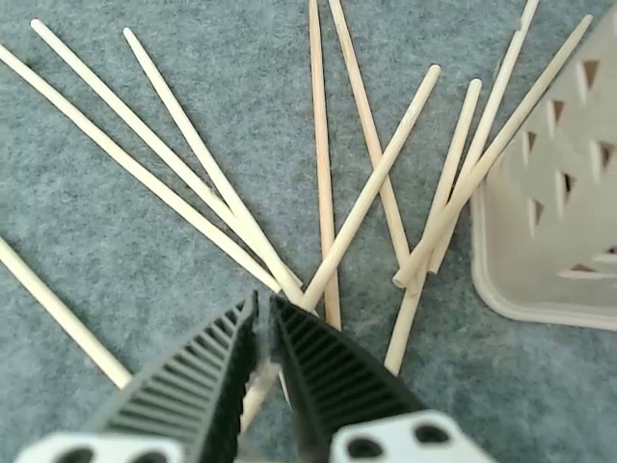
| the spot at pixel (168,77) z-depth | 21.7 centimeters. |
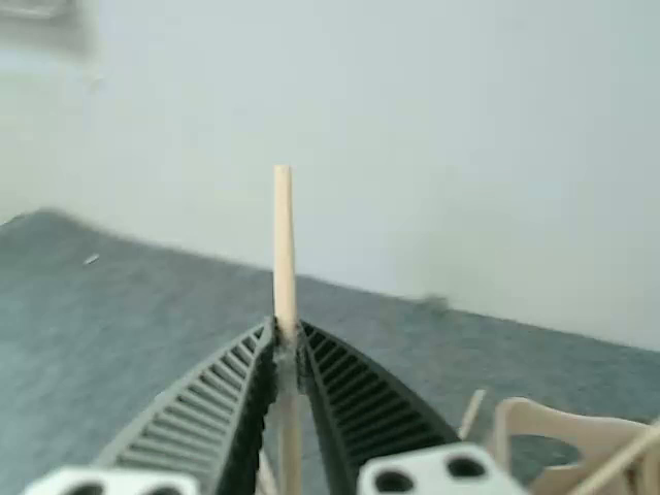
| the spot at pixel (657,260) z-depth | 45.5 centimeters. |
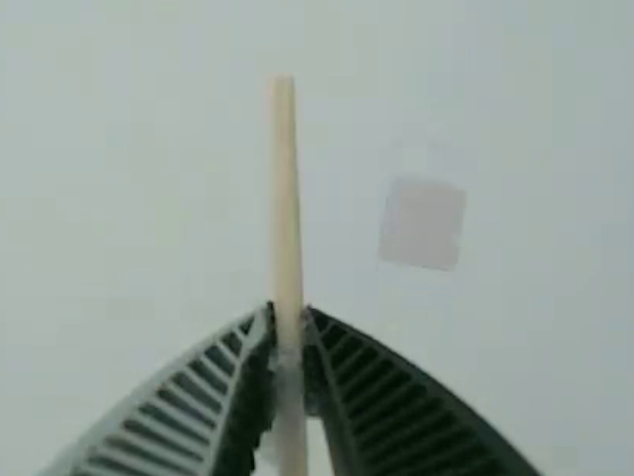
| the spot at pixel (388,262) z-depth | 45.9 centimeters. |
